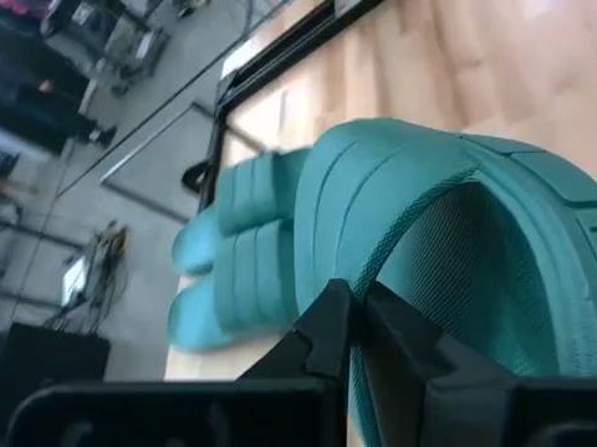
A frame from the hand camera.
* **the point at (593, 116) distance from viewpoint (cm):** 31.5
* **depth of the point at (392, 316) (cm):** 8.1
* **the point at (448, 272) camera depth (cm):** 13.6
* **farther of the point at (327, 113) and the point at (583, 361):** point at (327, 113)
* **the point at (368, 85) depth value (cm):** 52.2
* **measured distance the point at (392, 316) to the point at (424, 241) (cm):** 6.7
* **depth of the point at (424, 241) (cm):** 14.1
